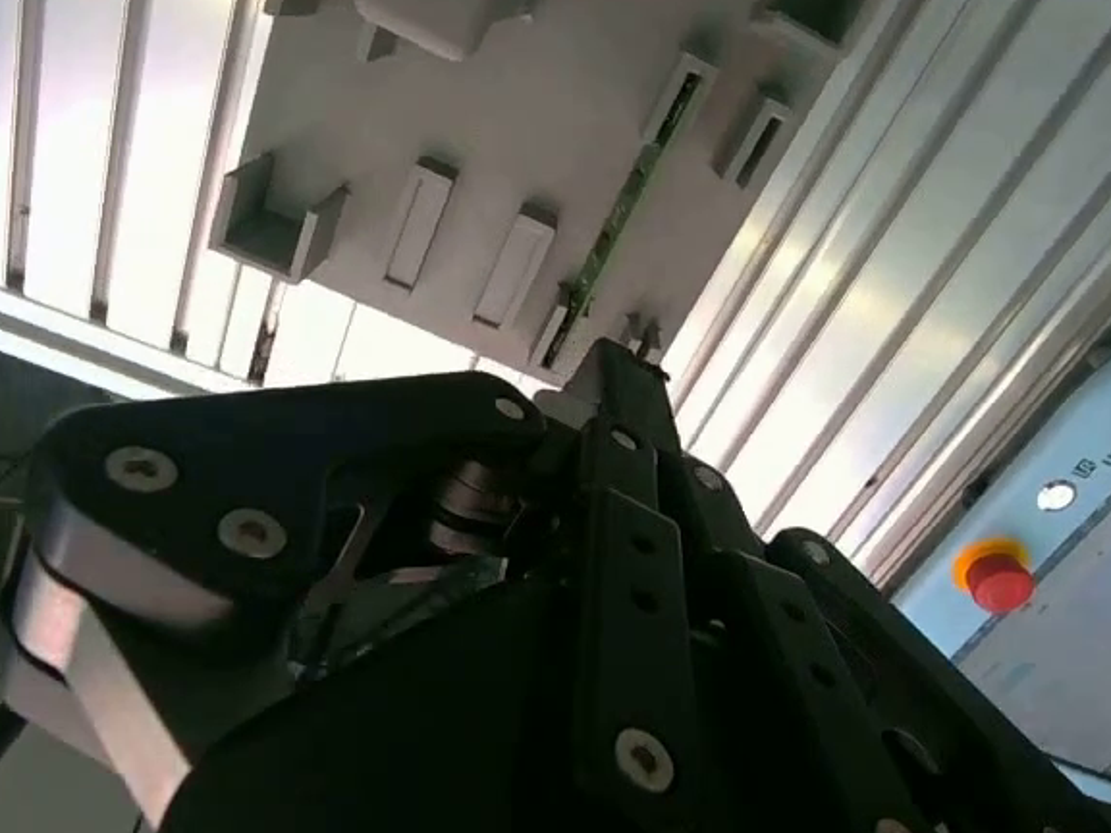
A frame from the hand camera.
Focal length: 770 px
width across the red button near (1000, 583): 3.0 cm
distance from camera to the red button near (1000, 583): 36.9 cm
